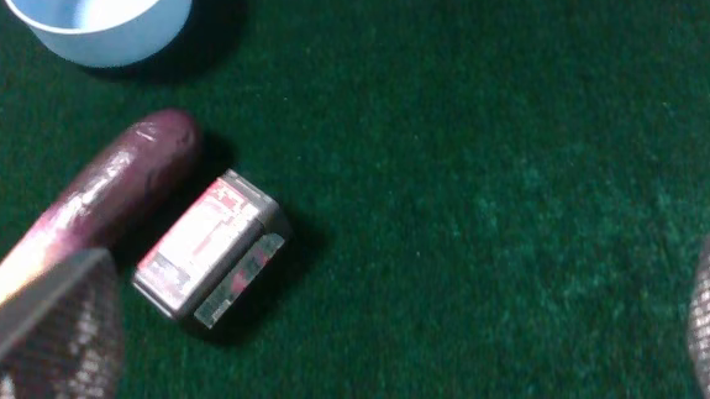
Starting at the middle of the photo, does the path to the eggplant seen at [152, 157] head away from or towards the left border? Towards.
Was the camera aimed too far left to have the green cloth seen at [487, 56] centred? Yes.
